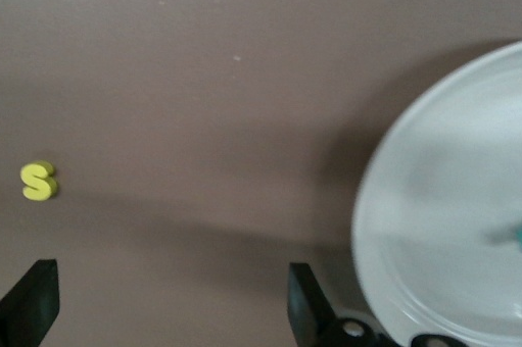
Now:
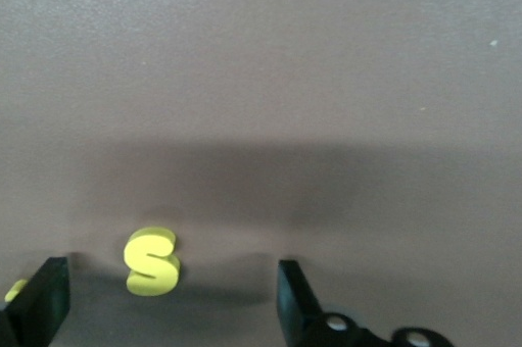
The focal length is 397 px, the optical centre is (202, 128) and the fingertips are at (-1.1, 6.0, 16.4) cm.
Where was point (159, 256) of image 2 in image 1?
[40, 177]
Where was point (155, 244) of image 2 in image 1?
[37, 170]
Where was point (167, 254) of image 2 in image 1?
[44, 176]
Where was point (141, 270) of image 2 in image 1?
[30, 185]
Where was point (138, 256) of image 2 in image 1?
[28, 177]
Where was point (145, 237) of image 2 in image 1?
[31, 165]
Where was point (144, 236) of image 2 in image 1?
[31, 165]
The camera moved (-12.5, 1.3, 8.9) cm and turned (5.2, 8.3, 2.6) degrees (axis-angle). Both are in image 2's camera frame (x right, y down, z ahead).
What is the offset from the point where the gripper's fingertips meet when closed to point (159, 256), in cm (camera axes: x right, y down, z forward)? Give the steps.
In image 1: (40, 177)
Lens distortion: small
Corrected for the turn = (40, 177) rotated by (-5.2, -8.3, -2.6) degrees = (-32, 229)
Parallax in x = -32 - 159 = -191 px
Pixels from centre = -32 - 202 = -234 px
Depth = (focal length * move right - pixels from centre * move ahead) / parallax = (397 * (-12.5) - (-234) * 8.9) / (-191) = (-4962.5 - (-2082.6)) / (-191) = -2879.9 / (-191) = 15.1 cm
Right of the camera = (x - centre x) * depth / focal length = (159 - 202) * 15.1 / 397 = -1.6 cm
Down from the camera = (y - centre y) * depth / focal length = (256 - 128) * 15.1 / 397 = 4.9 cm
Offset = (right, down, depth) - fingertips = (-1.6, 4.9, 15.1) - (-1.1, 6.0, 16.4) = (-0.5, -1.1, -1.3) cm
Between the fingers? maybe
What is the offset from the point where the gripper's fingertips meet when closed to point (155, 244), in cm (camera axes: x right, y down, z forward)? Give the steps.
In image 1: (37, 170)
Lens distortion: small
Corrected for the turn = (37, 170) rotated by (-5.2, -8.3, -2.6) degrees = (-35, 221)
Parallax in x = -35 - 155 = -190 px
Pixels from centre = -35 - 202 = -237 px
Depth = (focal length * move right - pixels from centre * move ahead) / parallax = (397 * (-12.5) - (-237) * 8.9) / (-190) = (-4962.5 - (-2109.3)) / (-190) = -2853.2 / (-190) = 15.0 cm
Right of the camera = (x - centre x) * depth / focal length = (155 - 202) * 15.0 / 397 = -1.8 cm
Down from the camera = (y - centre y) * depth / focal length = (244 - 128) * 15.0 / 397 = 4.4 cm
Offset = (right, down, depth) - fingertips = (-1.8, 4.4, 15.0) - (-1.1, 6.0, 16.4) = (-0.7, -1.6, -1.4) cm
Between the fingers? maybe
